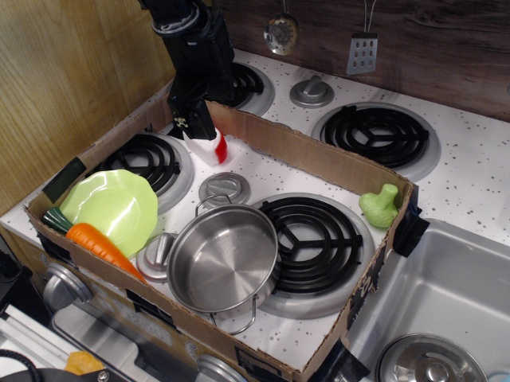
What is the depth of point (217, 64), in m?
0.397
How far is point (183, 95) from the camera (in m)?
0.396
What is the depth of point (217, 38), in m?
0.384
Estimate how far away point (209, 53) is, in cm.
38.9
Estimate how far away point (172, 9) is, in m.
0.370
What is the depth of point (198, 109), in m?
0.409
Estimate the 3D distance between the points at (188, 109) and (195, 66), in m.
0.036
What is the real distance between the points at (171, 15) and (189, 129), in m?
0.106
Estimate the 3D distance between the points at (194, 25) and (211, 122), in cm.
8.9
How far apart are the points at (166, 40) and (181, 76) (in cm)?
3.3
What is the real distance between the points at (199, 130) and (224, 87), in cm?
5.8
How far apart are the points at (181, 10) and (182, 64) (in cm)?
4.9
